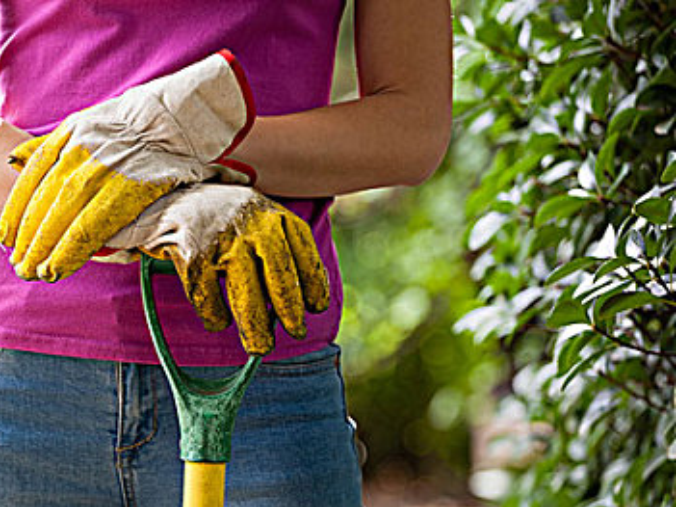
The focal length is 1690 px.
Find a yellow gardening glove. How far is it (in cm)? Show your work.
Pixel: (122, 164)
Edge pixels: (4, 245), (243, 80)
Size in the image = √((243 − 4)² + (245 − 80)²) = 290 px
Real size ≈ 22.0 cm
Distance from the camera = focal length × real size ÷ size in the image = 1690 × 22.0 ÷ 290 = 128.2 cm
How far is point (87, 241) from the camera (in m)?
1.256
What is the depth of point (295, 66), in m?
1.471
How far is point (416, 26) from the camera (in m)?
1.480
